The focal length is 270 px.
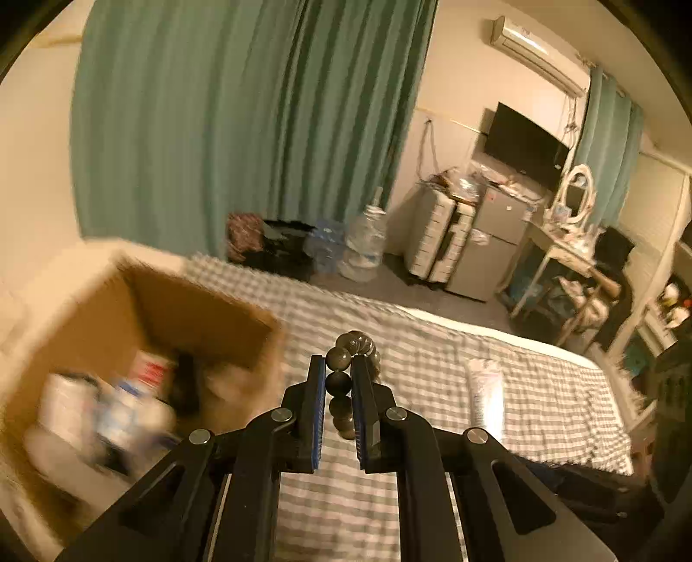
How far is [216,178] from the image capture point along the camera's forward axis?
3.444ft

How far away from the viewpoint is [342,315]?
42.2 centimetres

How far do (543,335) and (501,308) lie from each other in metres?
0.407

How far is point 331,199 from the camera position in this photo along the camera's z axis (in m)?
1.933

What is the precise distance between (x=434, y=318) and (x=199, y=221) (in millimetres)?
1098

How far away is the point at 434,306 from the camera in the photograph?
1596 mm

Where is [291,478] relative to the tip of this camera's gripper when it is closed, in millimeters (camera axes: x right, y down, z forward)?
(-49, 166, 109)

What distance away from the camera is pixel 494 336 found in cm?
46.1

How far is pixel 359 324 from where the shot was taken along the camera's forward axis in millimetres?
418

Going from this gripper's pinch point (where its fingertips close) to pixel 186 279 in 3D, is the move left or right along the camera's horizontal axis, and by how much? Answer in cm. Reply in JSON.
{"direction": "left", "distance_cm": 14.7}

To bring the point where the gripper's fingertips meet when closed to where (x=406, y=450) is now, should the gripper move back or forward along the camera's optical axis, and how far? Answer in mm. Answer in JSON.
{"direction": "back", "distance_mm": 70}

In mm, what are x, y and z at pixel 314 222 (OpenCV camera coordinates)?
(-172, -575, 2053)

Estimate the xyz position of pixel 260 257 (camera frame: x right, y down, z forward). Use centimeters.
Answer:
(-46.2, -23.5, 156.9)

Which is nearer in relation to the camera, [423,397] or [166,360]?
[166,360]

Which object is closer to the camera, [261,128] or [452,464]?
[452,464]

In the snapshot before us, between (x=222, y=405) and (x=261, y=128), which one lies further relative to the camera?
(x=261, y=128)

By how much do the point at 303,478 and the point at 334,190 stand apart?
192.6 centimetres

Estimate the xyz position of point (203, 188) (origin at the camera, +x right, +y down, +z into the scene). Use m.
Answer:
(-0.607, -0.486, 1.034)

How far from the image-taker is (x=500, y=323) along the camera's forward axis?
160.8 centimetres

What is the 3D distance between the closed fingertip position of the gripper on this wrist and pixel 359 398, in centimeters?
4.6

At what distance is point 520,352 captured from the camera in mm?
434

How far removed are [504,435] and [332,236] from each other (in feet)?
4.666

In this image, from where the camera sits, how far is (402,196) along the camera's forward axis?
70.60 inches

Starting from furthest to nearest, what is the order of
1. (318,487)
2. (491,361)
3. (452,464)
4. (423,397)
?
(491,361) → (423,397) → (318,487) → (452,464)

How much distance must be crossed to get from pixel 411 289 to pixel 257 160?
52.98 inches

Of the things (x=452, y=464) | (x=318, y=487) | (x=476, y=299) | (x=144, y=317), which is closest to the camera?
(x=452, y=464)

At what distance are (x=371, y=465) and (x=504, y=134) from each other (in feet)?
6.844
